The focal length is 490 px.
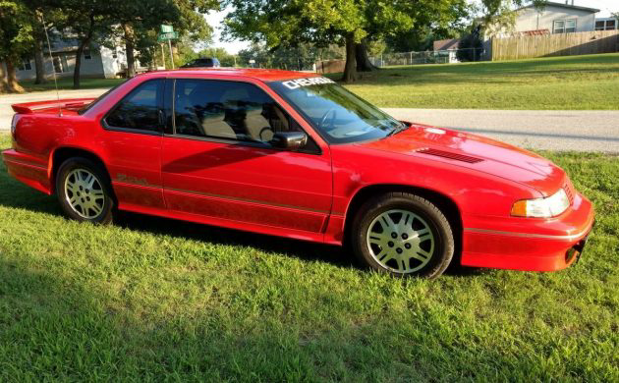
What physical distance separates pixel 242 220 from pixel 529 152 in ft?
8.08

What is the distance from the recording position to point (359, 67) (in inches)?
1421

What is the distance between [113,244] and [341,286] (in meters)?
2.05

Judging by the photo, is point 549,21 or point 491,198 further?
point 549,21

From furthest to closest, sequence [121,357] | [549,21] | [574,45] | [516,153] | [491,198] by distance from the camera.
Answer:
1. [549,21]
2. [574,45]
3. [516,153]
4. [491,198]
5. [121,357]

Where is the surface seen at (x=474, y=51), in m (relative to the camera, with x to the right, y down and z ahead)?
(17.50, -14.88, 52.12)

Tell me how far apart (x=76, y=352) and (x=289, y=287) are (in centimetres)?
136

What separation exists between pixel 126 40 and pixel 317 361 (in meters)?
38.5

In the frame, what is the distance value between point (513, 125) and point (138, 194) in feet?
25.3

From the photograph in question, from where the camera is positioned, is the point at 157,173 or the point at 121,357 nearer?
the point at 121,357

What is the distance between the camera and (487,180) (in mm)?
3205

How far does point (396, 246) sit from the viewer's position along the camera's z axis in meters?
3.48

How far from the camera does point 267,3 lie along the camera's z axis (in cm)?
2636

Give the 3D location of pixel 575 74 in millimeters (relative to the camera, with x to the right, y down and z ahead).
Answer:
(11772, -5201, 21719)

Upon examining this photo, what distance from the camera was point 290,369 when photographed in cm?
247

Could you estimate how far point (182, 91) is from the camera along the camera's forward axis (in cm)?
417

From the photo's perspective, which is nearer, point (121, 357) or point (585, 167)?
point (121, 357)

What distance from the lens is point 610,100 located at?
12.6 metres

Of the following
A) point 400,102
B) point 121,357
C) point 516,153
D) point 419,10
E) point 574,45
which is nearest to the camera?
point 121,357

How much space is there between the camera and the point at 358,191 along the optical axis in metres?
3.47

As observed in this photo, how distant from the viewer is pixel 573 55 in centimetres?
4356

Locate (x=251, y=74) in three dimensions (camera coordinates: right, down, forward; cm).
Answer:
(-49, -99, 412)

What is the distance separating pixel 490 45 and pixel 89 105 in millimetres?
49140
